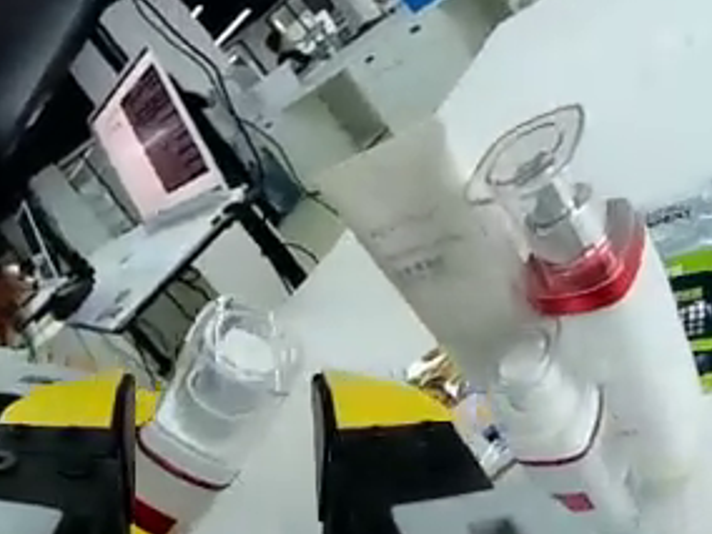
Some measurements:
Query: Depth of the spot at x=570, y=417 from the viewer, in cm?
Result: ~15.0 cm
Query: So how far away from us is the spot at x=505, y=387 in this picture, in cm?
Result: ~15.2 cm
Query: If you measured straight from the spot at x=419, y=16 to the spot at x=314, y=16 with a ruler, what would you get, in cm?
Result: ~260.7 cm
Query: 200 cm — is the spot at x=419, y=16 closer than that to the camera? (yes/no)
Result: no
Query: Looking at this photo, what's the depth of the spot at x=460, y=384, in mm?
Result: ~343 mm
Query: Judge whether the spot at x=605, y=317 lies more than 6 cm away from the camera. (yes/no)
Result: yes
